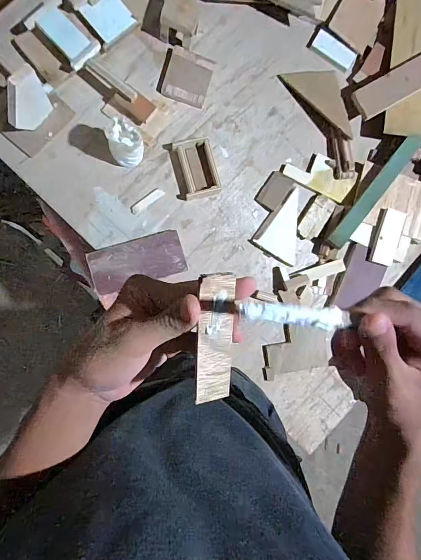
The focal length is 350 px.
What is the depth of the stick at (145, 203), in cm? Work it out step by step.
Endpoints: (131, 213), (162, 190)
Real size ≈ 8.1 cm
Size in the image = √((162 - 131)² + (213 - 190)²) = 39 px
Depth = focal length × real size / size in the image = 350 × 8.1 / 39 = 72.7 cm
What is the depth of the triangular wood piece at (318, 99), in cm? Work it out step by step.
Endpoints: (277, 77), (352, 135)
Real size ≈ 21.0 cm
Size in the image = √((352 - 277)² + (135 - 77)²) = 95 px
Depth = focal length × real size / size in the image = 350 × 21.0 / 95 = 77.4 cm
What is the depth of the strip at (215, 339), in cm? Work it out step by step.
Endpoints: (217, 273), (211, 401)
Real size ≈ 8.6 cm
Size in the image = √((217 - 211)² + (401 - 273)²) = 128 px
Depth = focal length × real size / size in the image = 350 × 8.6 / 128 = 23.5 cm
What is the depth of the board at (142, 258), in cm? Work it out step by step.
Endpoints: (90, 276), (182, 249)
Real size ≈ 19.9 cm
Size in the image = √((182 - 90)² + (276 - 249)²) = 96 px
Depth = focal length × real size / size in the image = 350 × 19.9 / 96 = 72.6 cm
